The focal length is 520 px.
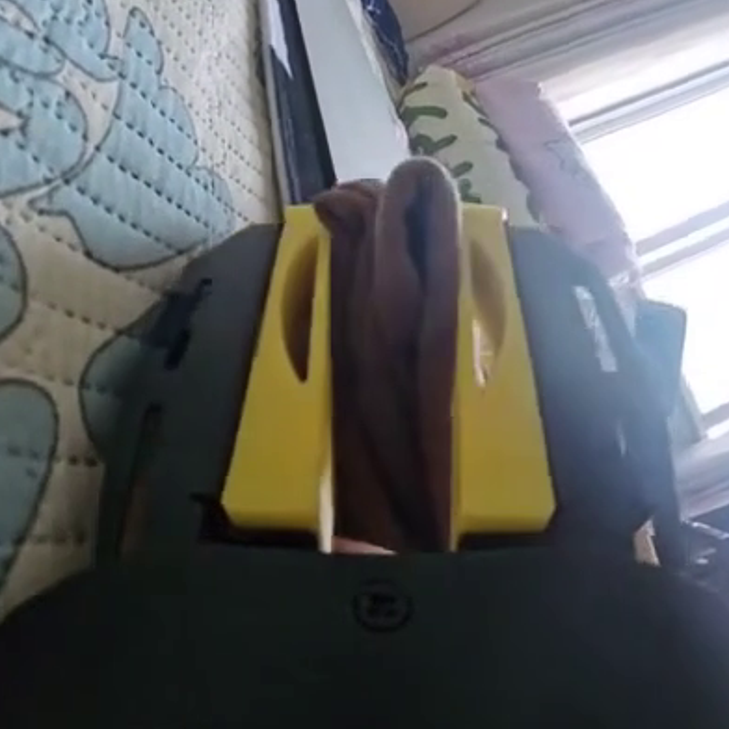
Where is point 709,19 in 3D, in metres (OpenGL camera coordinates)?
(1.951, 1.777, -2.032)

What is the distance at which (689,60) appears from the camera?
2.248m

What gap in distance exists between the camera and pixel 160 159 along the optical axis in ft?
0.560

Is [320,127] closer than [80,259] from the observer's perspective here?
No

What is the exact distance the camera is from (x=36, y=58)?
0.113m

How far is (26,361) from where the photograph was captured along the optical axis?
10.5 cm

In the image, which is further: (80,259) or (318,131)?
(318,131)

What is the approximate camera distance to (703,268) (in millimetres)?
2349

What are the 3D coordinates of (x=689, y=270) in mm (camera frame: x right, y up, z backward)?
(1689, 395, -2377)

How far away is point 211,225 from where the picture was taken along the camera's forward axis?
0.195 meters

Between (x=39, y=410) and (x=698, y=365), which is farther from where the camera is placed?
(x=698, y=365)

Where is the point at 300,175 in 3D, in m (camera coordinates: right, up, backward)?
(-0.038, 0.105, -0.282)

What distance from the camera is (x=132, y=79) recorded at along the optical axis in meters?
0.159

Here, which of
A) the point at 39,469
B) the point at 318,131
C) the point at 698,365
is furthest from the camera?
the point at 698,365

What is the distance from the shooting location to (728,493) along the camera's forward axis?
172.3cm

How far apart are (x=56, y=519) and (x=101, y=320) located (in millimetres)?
53

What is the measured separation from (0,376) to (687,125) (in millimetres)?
3395

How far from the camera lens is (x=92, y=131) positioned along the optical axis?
0.136 metres

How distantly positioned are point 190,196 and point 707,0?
11.008 ft

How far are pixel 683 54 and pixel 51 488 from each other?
3266 mm

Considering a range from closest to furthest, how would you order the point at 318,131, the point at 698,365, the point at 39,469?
the point at 39,469, the point at 318,131, the point at 698,365

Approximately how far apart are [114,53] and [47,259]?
90mm

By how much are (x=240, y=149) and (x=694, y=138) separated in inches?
126.05
